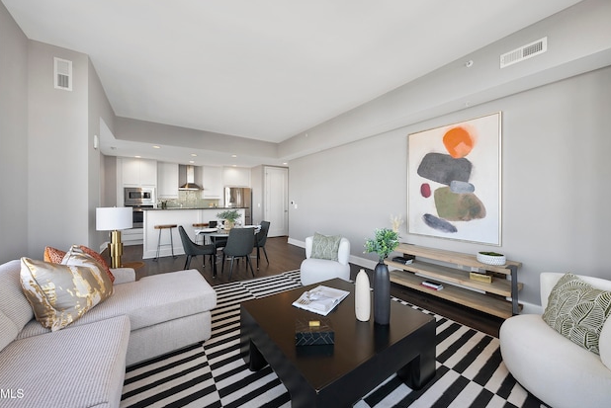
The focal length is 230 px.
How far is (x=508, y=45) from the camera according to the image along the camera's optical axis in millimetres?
2320

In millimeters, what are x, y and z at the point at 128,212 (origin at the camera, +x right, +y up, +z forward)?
(-2158, -106, 2858)

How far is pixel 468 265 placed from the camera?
2.68m

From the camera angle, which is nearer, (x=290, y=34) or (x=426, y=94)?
(x=290, y=34)

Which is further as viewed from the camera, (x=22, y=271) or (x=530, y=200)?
(x=530, y=200)

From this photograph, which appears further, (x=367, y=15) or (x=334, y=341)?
(x=367, y=15)

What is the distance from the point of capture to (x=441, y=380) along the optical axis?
1.71m

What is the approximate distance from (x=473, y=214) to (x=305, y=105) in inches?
120

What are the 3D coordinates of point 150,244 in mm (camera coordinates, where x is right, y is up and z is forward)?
(-3427, -894, 5210)

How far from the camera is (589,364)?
50.7 inches

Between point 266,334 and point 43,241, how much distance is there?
267 centimetres

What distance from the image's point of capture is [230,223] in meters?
4.73

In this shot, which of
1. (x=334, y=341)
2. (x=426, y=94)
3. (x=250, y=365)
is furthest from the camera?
(x=426, y=94)

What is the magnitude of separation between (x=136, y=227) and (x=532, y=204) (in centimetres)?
850

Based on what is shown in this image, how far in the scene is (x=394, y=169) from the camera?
396 centimetres

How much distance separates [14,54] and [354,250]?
508 centimetres

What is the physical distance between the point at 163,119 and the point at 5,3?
2.79 metres

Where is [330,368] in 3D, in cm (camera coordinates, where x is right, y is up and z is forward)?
(13, -86, 122)

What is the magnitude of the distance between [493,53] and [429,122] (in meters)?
1.10

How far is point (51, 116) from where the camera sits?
246cm

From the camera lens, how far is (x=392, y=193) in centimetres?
399

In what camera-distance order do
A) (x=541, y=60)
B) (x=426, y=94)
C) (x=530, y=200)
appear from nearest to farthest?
(x=541, y=60)
(x=530, y=200)
(x=426, y=94)

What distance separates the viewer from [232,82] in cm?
327
